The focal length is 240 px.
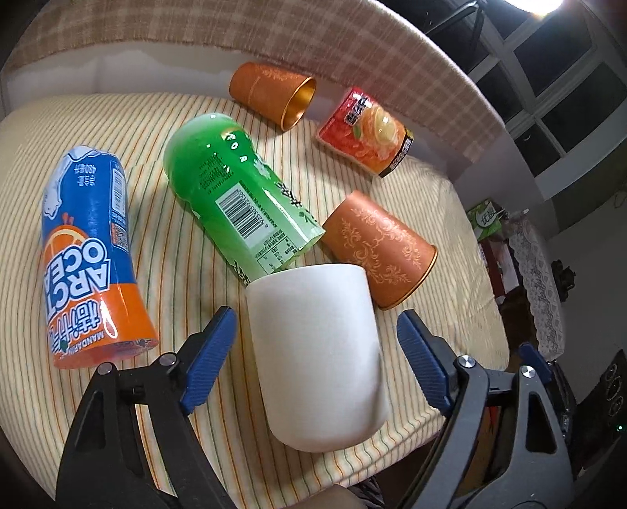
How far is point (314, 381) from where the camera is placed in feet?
0.311

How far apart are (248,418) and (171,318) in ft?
0.266

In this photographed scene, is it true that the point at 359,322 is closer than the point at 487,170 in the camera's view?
Yes

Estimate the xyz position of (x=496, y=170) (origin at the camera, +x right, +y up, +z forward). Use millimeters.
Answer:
(502, 217, 501)

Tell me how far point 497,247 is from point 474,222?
0.125 meters

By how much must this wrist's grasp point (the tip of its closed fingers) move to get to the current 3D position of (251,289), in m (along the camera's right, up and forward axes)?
(-0.032, 0.014, -0.009)

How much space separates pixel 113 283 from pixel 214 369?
5.9cm

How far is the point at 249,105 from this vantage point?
0.757 ft

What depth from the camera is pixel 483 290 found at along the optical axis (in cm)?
33.4

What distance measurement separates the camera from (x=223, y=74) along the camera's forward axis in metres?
0.220

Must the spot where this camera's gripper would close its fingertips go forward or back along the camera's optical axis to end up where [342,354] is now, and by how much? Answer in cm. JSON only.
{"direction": "back", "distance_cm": 3.1}

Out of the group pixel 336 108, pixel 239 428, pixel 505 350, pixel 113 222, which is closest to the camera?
pixel 113 222

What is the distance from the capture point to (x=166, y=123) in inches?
7.29

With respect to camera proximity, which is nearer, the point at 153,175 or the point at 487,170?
the point at 153,175

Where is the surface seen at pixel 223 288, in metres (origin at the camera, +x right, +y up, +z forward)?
(-0.062, -0.027, 0.155)

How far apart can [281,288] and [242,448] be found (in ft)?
0.373

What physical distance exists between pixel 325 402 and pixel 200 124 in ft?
0.556

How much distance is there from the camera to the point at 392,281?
16.8 cm

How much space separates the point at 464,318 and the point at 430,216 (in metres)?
0.156

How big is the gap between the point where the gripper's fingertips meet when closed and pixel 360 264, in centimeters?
6.3

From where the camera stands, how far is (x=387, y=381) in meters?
0.182

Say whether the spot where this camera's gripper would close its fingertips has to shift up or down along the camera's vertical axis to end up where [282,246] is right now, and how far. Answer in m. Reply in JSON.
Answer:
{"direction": "up", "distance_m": 0.036}

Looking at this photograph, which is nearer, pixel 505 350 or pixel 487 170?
pixel 505 350

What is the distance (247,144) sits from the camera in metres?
0.142

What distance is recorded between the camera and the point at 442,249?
12.07 inches

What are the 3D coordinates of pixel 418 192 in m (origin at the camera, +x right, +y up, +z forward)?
(0.160, 0.086, 0.341)

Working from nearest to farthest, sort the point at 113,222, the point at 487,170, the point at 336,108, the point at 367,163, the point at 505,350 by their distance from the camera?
1. the point at 113,222
2. the point at 336,108
3. the point at 367,163
4. the point at 505,350
5. the point at 487,170
